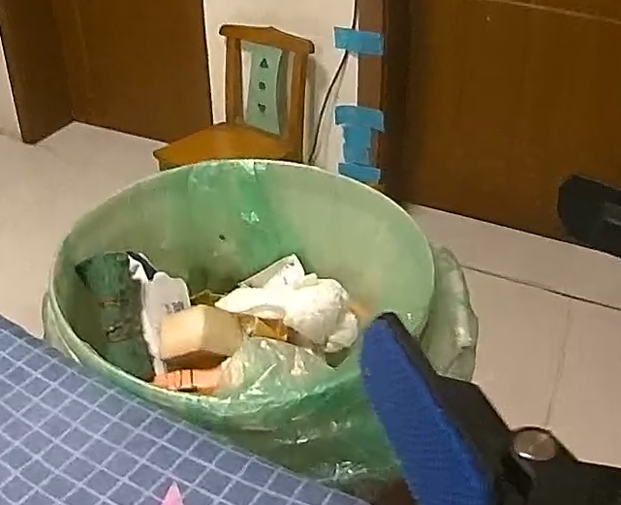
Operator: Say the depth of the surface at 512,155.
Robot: 148.3cm
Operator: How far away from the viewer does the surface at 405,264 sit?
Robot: 38.5cm
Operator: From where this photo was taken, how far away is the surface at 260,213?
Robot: 46.2cm
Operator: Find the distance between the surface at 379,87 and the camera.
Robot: 132.2cm
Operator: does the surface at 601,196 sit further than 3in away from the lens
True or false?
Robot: true
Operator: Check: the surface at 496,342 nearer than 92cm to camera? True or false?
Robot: false
